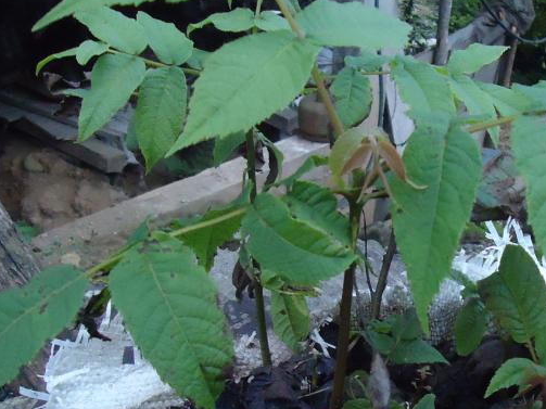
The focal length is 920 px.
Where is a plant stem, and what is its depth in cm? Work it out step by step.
Pixel: (255, 267)
Opposite edges: (249, 129), (264, 365)
Size in the image = √((264 − 249)² + (365 − 129)²) = 236 px
Real size ≈ 15.0 cm
Distance = focal length × real size ÷ size in the image = 920 × 15.0 ÷ 236 = 58.5 cm
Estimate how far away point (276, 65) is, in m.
0.392
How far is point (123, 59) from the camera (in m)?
0.499
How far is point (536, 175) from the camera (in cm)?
39.1
